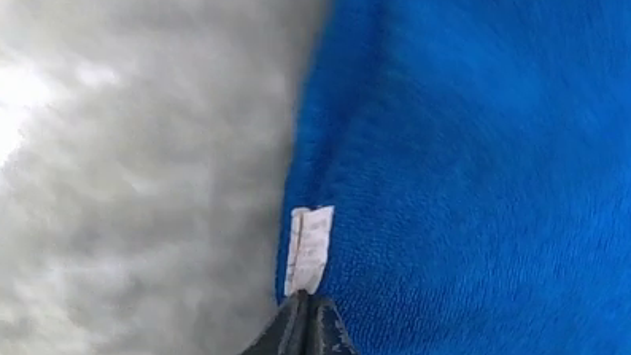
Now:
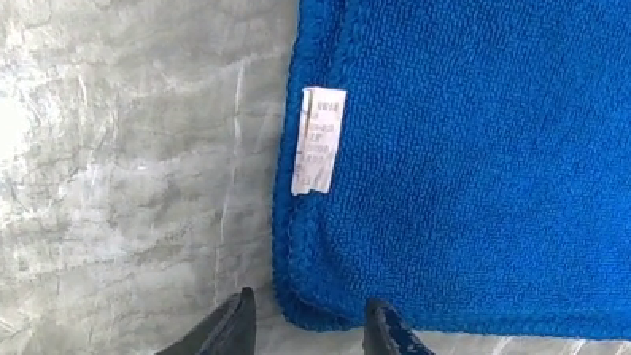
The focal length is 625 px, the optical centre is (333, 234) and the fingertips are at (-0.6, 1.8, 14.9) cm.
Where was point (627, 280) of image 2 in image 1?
out of view
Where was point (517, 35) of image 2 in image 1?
[505, 162]
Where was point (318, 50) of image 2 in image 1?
[312, 171]
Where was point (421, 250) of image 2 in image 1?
[405, 351]
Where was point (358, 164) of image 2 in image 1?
[346, 276]
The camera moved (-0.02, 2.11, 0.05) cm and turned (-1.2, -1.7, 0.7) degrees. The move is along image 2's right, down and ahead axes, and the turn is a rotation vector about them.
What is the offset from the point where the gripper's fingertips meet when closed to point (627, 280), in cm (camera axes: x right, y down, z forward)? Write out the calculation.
Match in image 1: out of view, so can't triangulate
Depth ~ 18.0 cm
Right of the camera = (x - centre x) * depth / focal length = (627 - 333) * 18.0 / 625 = 8.5 cm
Down from the camera = (y - centre y) * depth / focal length = (280 - 234) * 18.0 / 625 = 1.3 cm
From the fingertips = (right, down, depth) - fingertips = (8.5, 1.3, 18.0) - (-0.6, 1.8, 14.9) = (9.1, -0.5, 3.1) cm
Between the fingers? no
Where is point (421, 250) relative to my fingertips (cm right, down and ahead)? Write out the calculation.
Match in image 1: (405, 351)
Lens distortion: small
Without the rotation = (405, 351) rotated by (1.2, 1.7, -0.7) degrees = (425, 337)
Shift in y = 337 - 250 = 87 px
Pixels from centre = 337 - 234 = 103 px
Depth = (focal length * move down - pixels from centre * move ahead) / shift = (625 * 2.11 - 103 * 0.05) / 87 = (1318.75 - 5.15) / 87 = 1313.6 / 87 = 15.1 cm
Right of the camera = (x - centre x) * depth / focal length = (421 - 333) * 15.1 / 625 = 2.1 cm
Down from the camera = (y - centre y) * depth / focal length = (250 - 234) * 15.1 / 625 = 0.4 cm
From the fingertips = (right, down, depth) - fingertips = (2.1, 0.4, 15.1) - (-0.6, 1.8, 14.9) = (2.7, -1.4, 0.2) cm
Between the fingers? maybe
